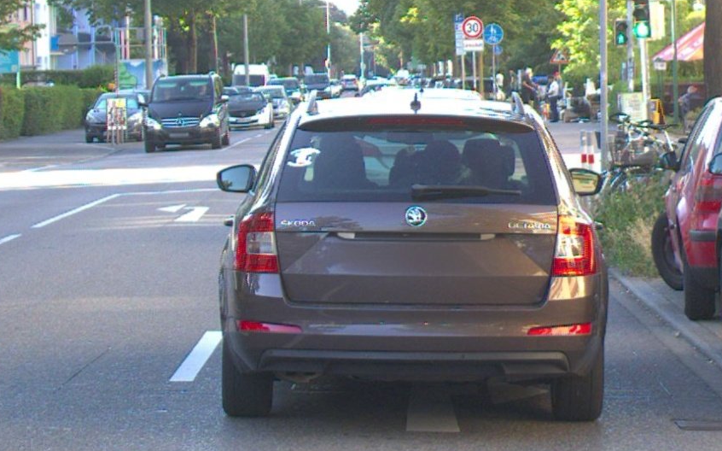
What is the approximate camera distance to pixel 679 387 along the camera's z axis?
49.3ft

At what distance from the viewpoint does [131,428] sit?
42.2 feet

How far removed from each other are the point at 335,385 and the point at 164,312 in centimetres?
703

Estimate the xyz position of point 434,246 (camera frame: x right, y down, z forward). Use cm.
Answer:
(30, 8, 1206)

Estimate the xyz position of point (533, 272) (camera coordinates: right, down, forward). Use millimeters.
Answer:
(714, 195, 12090)

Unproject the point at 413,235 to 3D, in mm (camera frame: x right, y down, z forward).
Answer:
(217, 39, 12010)

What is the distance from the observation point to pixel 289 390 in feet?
42.2

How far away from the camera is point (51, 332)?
17.8 meters

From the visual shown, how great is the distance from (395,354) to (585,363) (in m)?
0.80

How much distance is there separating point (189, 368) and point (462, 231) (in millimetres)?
3838

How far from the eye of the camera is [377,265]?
1185 centimetres

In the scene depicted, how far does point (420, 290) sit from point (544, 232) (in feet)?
1.87

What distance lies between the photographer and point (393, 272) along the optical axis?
39.6ft

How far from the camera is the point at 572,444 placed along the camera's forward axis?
41.3 ft

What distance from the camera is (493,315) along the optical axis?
12073 millimetres

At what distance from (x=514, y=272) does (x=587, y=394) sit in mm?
906

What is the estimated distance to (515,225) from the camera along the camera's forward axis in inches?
475
